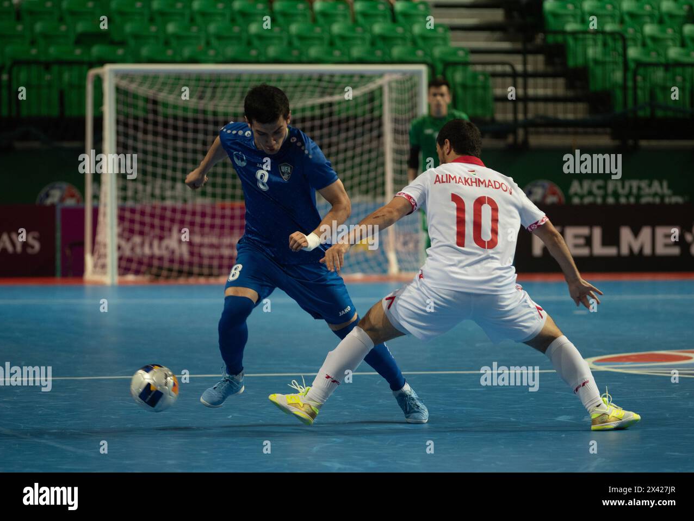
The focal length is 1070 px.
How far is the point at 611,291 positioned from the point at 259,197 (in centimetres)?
968

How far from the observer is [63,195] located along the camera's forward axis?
1743cm

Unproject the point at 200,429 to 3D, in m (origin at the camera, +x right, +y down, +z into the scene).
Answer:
(-0.76, 0.88, 5.56)

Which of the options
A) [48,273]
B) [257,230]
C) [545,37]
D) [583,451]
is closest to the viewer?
[583,451]

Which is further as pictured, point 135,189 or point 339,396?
point 135,189

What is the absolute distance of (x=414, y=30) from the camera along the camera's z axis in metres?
20.2

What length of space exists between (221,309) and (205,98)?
22.0 ft

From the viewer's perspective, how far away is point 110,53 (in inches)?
725

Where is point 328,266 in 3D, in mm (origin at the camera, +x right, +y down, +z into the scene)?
(-92, 29, 5219)

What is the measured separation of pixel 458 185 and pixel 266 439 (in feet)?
5.25

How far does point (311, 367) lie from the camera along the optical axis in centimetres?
789

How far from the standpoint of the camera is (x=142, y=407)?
19.3 feet

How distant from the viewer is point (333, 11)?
2042 cm

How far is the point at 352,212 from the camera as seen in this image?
56.9 feet

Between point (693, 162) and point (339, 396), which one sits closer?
point (339, 396)

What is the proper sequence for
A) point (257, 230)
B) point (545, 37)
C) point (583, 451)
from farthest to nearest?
1. point (545, 37)
2. point (257, 230)
3. point (583, 451)

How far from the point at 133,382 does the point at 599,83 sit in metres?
16.0

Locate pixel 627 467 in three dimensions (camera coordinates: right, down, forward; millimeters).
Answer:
(1196, 880, 4541)

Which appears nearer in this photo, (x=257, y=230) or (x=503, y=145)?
(x=257, y=230)

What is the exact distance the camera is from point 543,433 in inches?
213

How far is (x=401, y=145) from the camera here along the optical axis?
18.1 meters

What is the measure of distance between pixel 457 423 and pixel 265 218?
5.26 ft

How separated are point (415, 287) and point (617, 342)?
4.48 m
